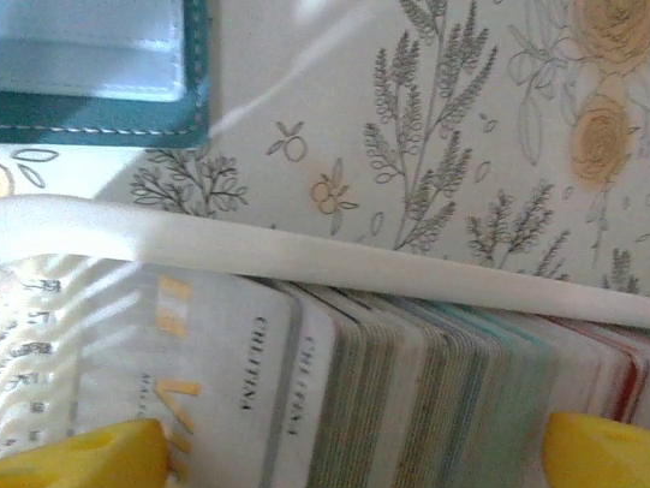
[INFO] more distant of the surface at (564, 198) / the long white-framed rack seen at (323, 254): The surface at (564, 198)
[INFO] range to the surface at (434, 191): 13.4cm
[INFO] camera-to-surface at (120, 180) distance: 10.5cm
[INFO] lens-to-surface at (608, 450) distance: 7.0cm
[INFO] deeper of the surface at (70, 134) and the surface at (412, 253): The surface at (412, 253)
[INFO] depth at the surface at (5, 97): 8.9cm
